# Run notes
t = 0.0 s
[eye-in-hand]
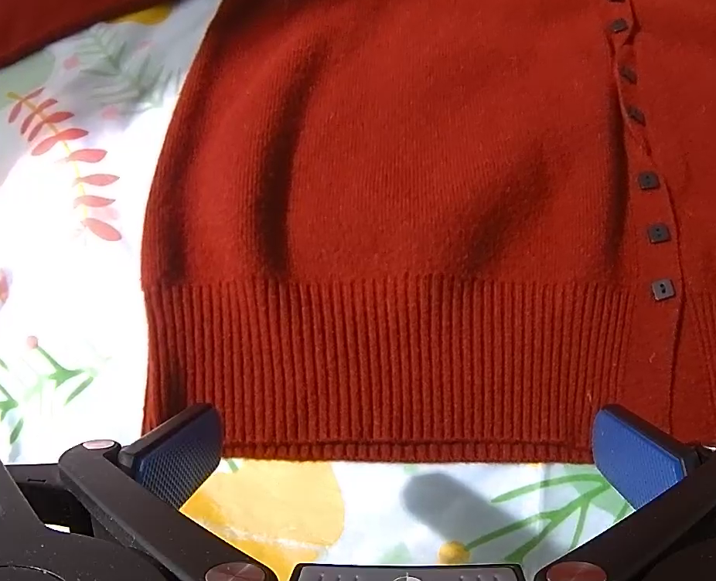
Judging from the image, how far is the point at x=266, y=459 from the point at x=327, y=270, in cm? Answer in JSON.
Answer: {"answer_cm": 8.2}
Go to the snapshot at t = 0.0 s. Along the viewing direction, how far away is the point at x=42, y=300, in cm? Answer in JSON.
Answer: {"answer_cm": 24.5}
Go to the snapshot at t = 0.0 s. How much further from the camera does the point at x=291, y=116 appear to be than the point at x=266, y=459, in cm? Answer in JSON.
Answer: {"answer_cm": 6.3}
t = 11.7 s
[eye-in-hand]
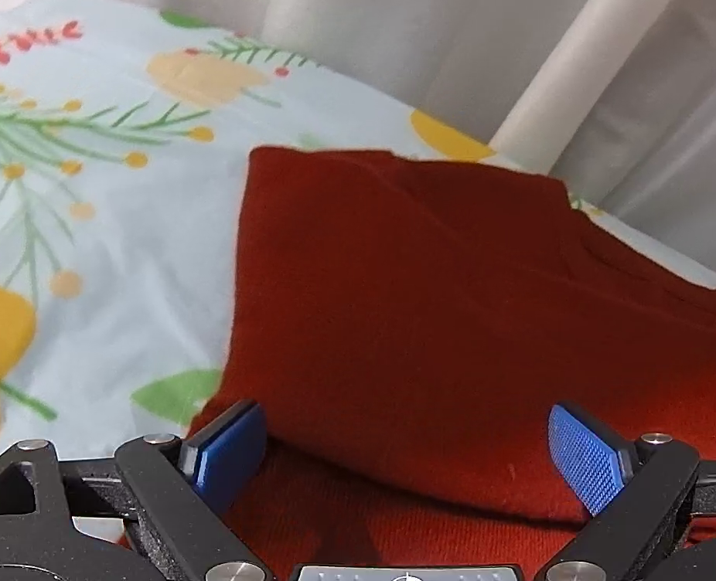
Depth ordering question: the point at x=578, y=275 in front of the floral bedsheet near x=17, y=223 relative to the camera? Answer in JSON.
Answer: {"answer": false}
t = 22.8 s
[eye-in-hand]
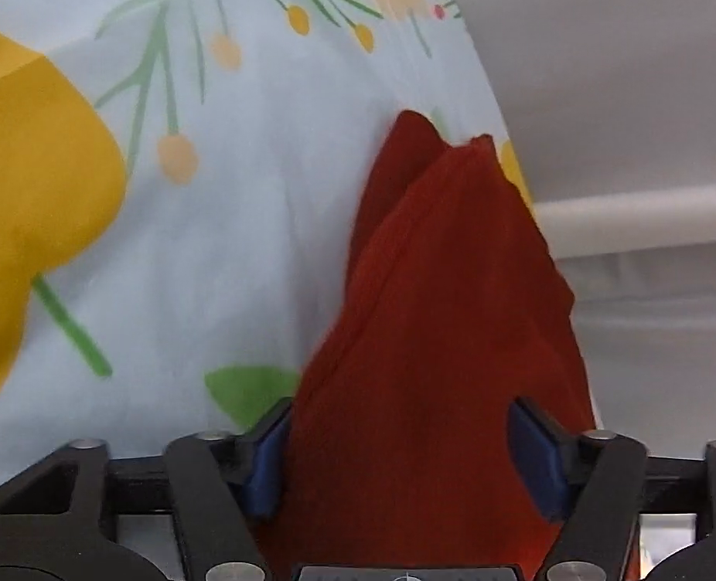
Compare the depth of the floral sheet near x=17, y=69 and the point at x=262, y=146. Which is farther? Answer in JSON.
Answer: {"answer": "point at x=262, y=146"}
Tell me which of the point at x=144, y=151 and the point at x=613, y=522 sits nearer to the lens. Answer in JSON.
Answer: {"answer": "point at x=613, y=522"}
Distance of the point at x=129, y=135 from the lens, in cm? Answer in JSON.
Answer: {"answer_cm": 13.0}
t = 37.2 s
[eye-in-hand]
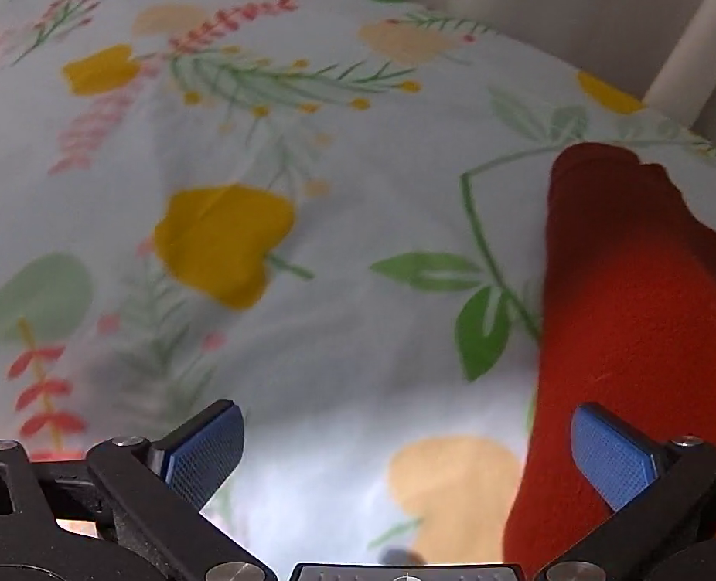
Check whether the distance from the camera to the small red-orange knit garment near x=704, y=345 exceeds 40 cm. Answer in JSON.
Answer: {"answer": false}
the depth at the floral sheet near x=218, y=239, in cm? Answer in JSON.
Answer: {"answer_cm": 28.3}
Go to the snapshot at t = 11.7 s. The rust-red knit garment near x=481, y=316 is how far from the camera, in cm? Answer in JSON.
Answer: {"answer_cm": 25.8}
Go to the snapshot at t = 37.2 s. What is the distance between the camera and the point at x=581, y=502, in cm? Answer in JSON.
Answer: {"answer_cm": 16.6}
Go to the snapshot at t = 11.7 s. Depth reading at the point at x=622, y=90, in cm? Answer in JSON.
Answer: {"answer_cm": 36.7}
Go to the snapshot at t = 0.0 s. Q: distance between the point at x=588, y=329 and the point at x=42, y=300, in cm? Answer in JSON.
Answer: {"answer_cm": 24.4}
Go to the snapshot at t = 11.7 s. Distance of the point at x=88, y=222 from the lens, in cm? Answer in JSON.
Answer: {"answer_cm": 23.7}
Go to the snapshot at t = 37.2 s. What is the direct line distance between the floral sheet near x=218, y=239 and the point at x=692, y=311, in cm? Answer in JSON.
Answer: {"answer_cm": 22.2}
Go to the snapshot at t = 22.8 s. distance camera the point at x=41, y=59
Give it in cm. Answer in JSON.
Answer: {"answer_cm": 11.0}
